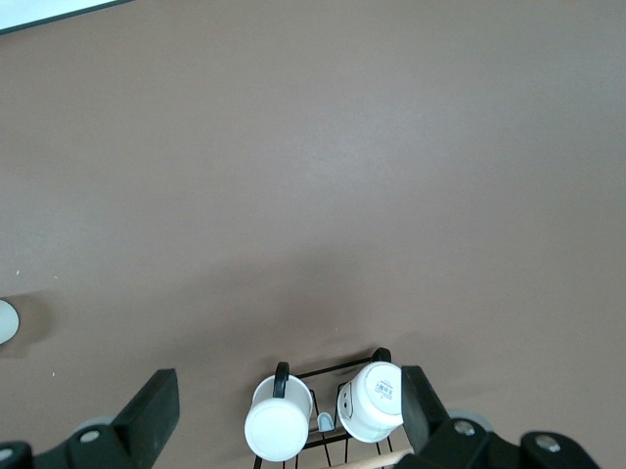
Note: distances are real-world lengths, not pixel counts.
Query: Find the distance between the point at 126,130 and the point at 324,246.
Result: 370 mm
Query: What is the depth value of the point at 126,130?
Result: 605 mm
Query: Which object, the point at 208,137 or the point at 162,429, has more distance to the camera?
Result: The point at 208,137
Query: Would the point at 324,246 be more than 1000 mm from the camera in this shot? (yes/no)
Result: No
